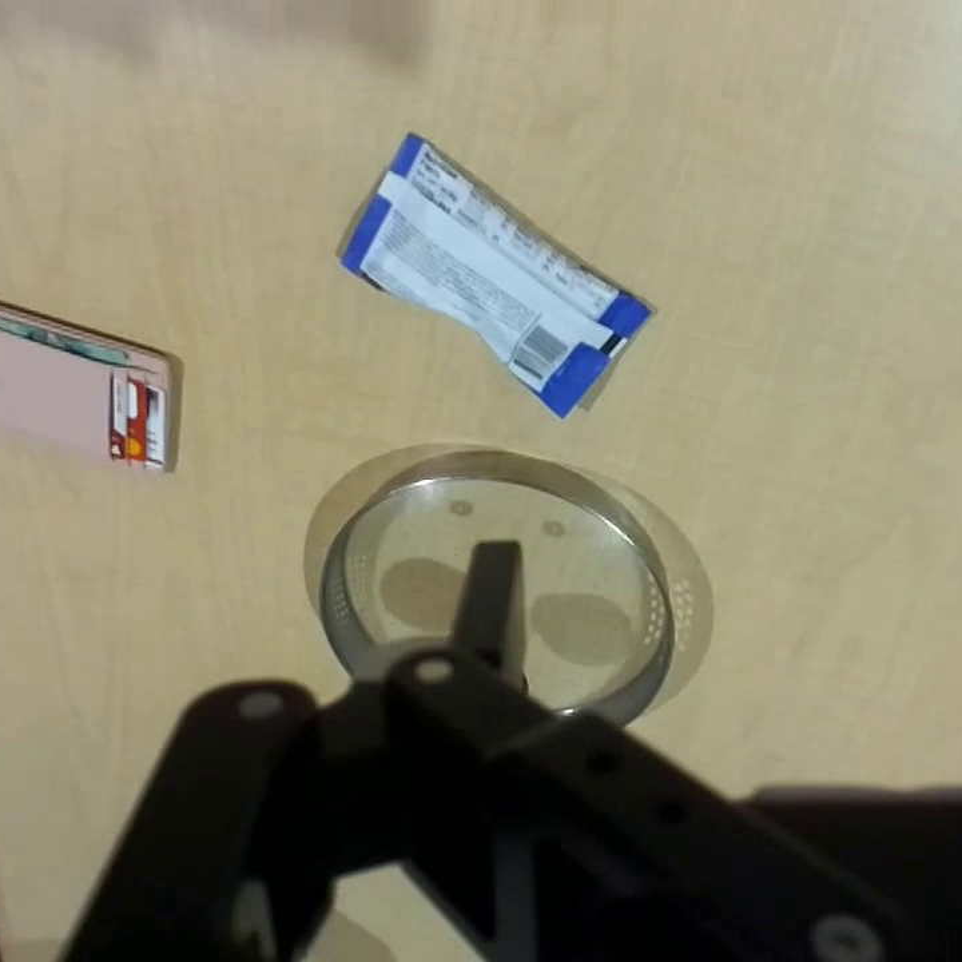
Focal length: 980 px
<question>I need the width of the packet at (495, 274). In mm, please. Return JSON.</question>
<answer>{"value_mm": 57}</answer>
<question>Which one is closer up, the packet at (495, 274) or the lid at (604, 601)? Return JSON.</question>
<answer>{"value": "packet"}</answer>
